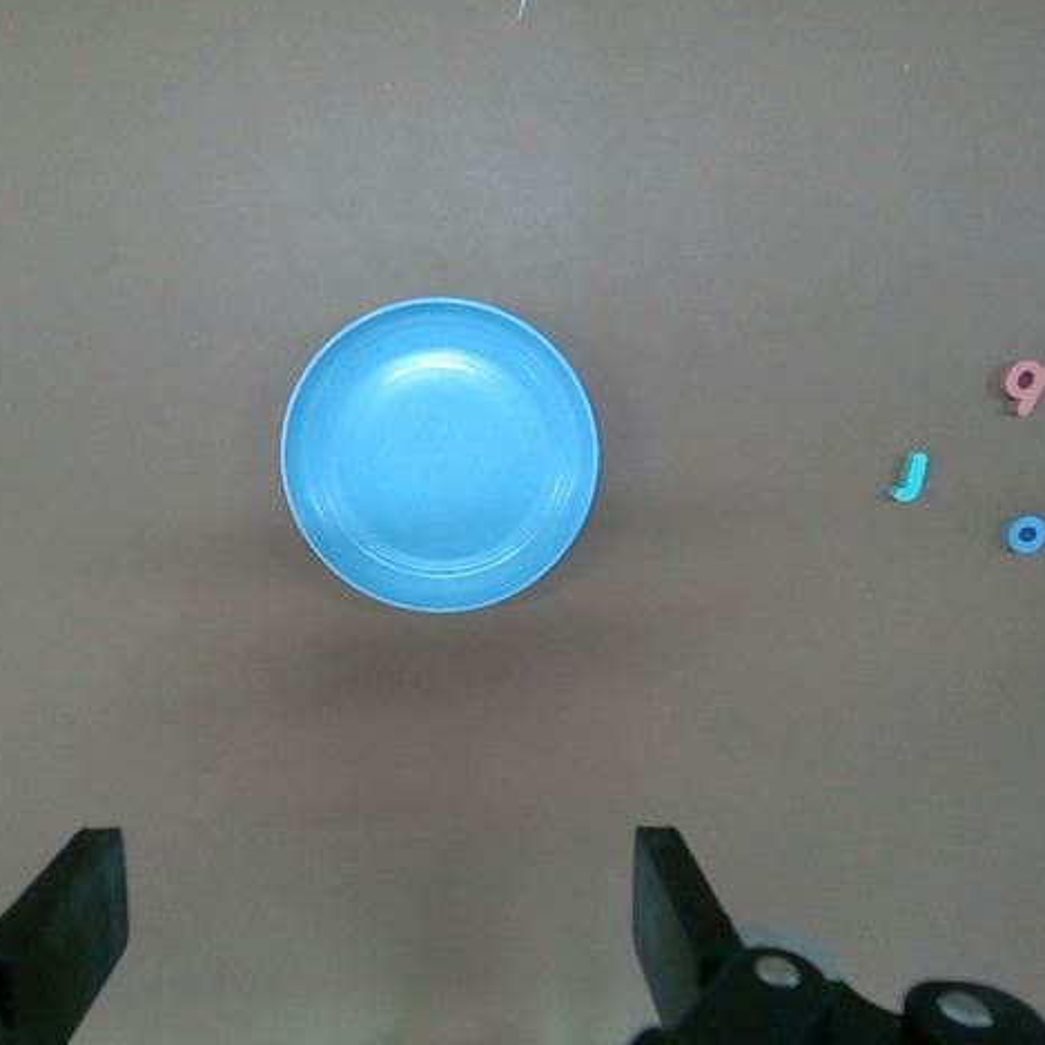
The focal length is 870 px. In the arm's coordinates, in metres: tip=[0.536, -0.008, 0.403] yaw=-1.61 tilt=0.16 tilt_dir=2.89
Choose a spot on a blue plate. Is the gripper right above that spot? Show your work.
Blue plate: at (437, 433)
Spot straight below the gripper: (441, 467)
Offset right in the picture ≈ -0.002 m
Offset up in the picture ≈ 0.022 m
Picture right, in the arm's axes = (cos(yaw), sin(yaw)) = (cos(-1.61), sin(-1.61)) = (-0.039, -0.999)
Picture up, in the arm's axes = (-sin(yaw), cos(yaw)) = (0.999, -0.039)
Move = offset right × picture right + offset up × picture up = -0.002 × (-0.039, -0.999) + 0.022 × (0.999, -0.039) = (0.022, 0.001) m
Goal = tip + move = (0.536, -0.008) + (0.022, 0.001) = (0.558, -0.007) m
Length of the move = √(0.022² + 0.001²) = 0.022 m
Lined up (within 0.02 m)? 0.022 ≥ 0.02, so no
